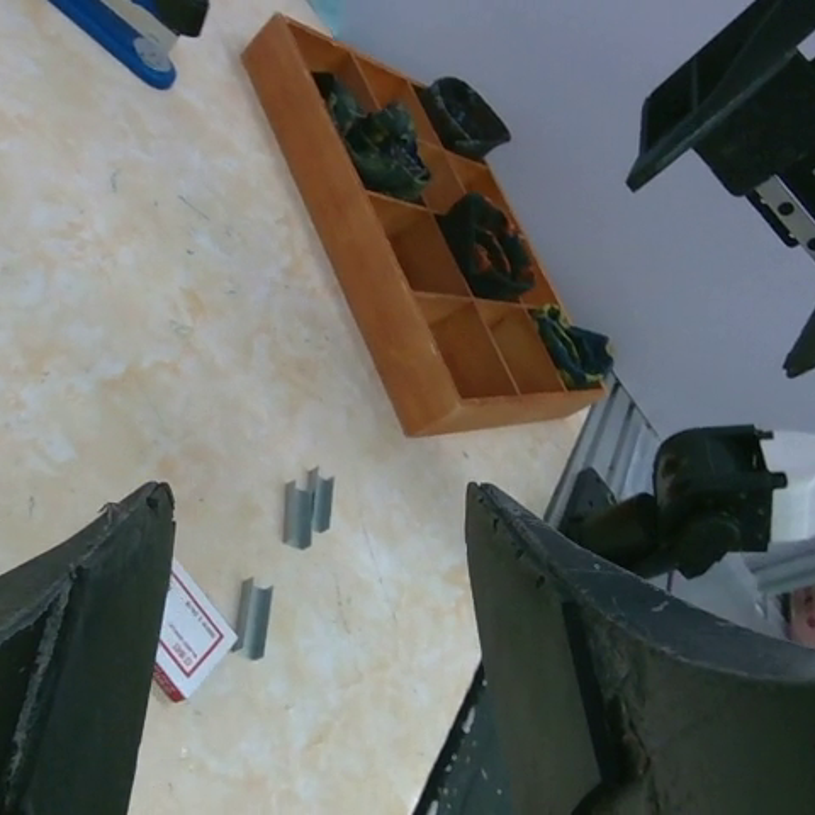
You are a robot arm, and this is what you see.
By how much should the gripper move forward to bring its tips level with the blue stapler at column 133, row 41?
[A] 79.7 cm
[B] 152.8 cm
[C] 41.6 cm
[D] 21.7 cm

[C] 41.6 cm

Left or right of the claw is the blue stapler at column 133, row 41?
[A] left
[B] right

[A] left

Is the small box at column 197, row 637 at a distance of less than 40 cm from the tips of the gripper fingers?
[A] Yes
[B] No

[A] Yes

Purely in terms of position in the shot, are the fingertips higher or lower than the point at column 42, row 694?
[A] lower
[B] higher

[B] higher

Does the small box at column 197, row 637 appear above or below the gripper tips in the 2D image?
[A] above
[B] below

[B] below

